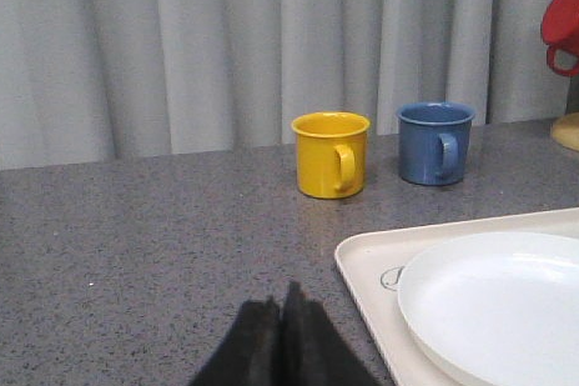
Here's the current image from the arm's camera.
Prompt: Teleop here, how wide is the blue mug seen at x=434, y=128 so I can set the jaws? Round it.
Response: 0.07 metres.

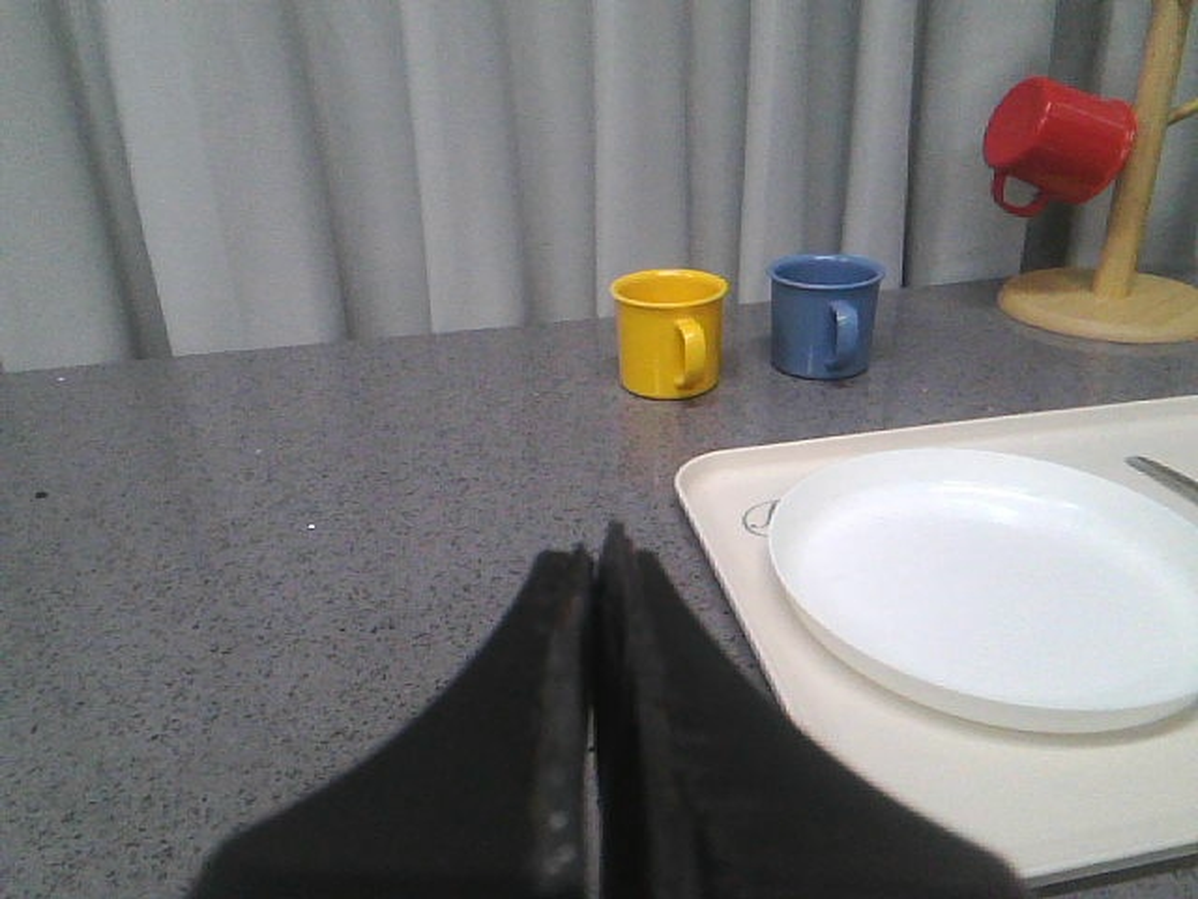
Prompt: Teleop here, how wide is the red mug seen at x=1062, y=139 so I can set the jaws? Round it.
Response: 0.09 metres.

